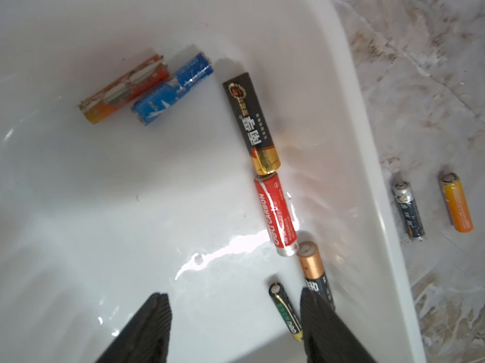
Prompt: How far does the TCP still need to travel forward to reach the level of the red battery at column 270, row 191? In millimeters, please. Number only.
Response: 54

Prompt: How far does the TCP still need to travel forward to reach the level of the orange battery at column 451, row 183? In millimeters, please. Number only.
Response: 78

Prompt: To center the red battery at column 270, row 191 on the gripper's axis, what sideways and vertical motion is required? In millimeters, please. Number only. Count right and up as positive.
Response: [19, 14]

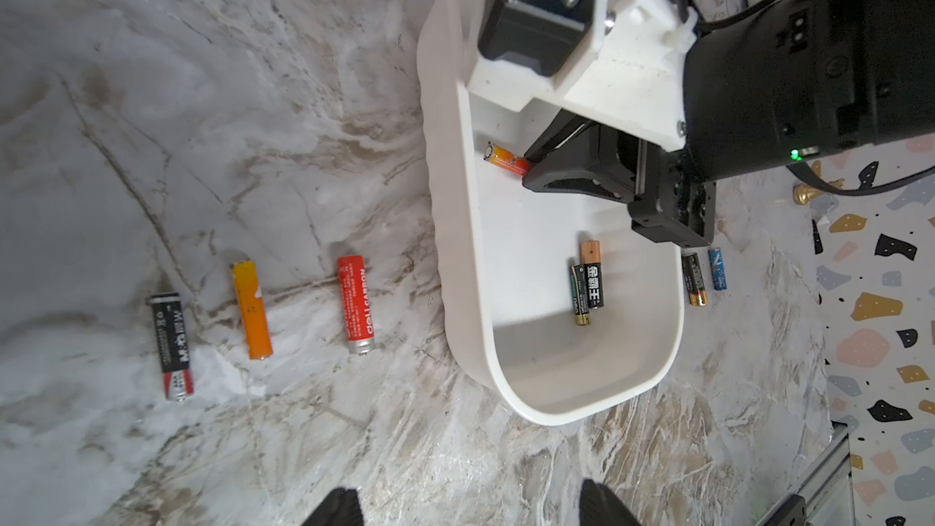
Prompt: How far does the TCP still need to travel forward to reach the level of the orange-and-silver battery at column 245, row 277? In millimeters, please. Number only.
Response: 95

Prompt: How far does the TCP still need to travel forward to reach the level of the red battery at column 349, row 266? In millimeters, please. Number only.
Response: 116

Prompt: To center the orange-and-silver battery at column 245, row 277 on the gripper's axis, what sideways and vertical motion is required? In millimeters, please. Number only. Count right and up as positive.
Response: [-104, 16]

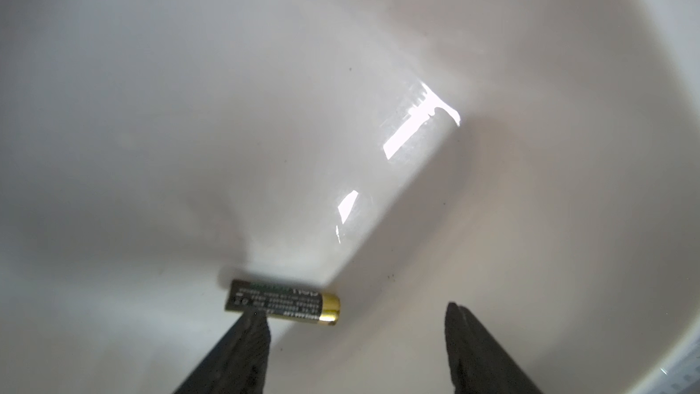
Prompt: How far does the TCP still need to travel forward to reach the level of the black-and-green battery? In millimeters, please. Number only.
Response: 21

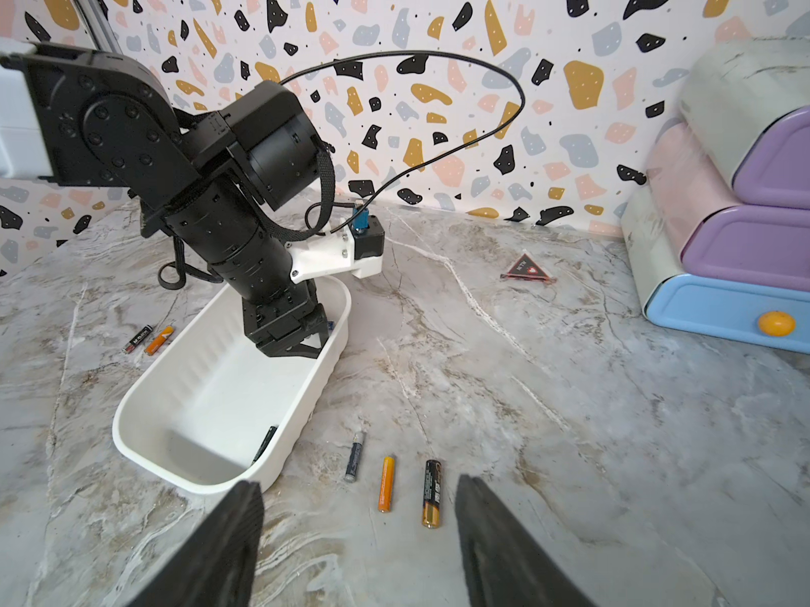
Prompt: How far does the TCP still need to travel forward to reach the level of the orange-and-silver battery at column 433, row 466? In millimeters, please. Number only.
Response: 151

